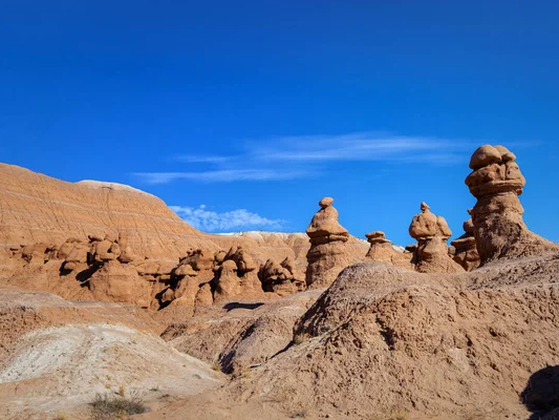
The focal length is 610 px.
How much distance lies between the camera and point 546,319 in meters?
10.1

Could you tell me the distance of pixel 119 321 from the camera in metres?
18.1

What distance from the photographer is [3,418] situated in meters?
11.5

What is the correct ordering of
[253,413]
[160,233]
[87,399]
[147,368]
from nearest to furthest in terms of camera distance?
[253,413] → [87,399] → [147,368] → [160,233]

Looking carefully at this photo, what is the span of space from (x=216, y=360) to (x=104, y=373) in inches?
305

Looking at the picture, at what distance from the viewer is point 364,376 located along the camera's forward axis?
31.0ft

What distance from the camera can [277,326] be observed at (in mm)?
20256

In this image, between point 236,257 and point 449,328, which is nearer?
point 449,328

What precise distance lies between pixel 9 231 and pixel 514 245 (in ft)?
160

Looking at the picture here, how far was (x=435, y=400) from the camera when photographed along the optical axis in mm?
8843

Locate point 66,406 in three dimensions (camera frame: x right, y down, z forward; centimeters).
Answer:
(-419, 387, 1209)

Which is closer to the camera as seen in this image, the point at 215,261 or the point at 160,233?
the point at 215,261

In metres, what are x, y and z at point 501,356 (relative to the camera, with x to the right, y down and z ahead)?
(3.46, 2.28, 9.40)

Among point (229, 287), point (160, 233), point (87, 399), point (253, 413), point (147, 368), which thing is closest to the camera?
point (253, 413)

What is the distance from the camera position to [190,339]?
960 inches

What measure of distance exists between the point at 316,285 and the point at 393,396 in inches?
759

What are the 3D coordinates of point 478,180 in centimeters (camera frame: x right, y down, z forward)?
(663, -99, 2013)

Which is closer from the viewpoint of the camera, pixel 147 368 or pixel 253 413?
pixel 253 413

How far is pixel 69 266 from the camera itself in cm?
3435

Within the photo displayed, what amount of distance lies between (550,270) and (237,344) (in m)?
11.0

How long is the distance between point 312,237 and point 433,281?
50.8 ft

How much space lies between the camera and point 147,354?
15.9 metres

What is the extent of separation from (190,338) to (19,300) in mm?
8201
